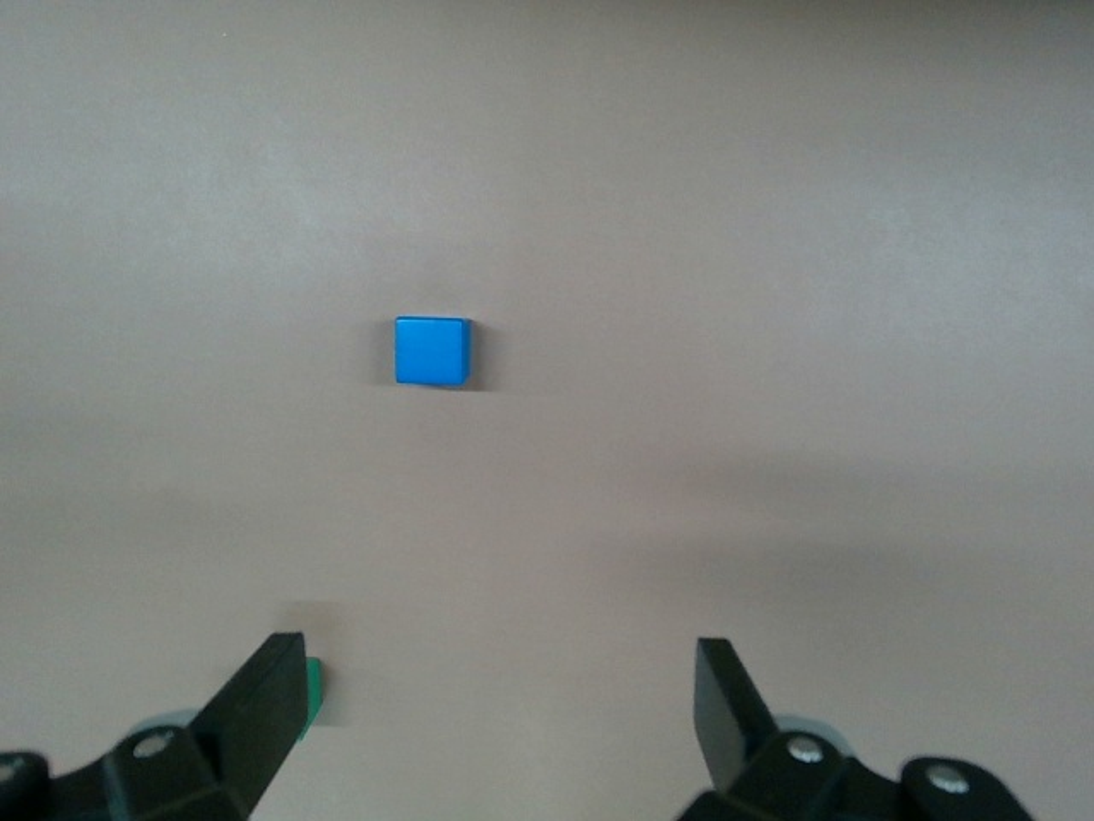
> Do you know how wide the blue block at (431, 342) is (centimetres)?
5.5cm.
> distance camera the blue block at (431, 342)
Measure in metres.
0.475m.
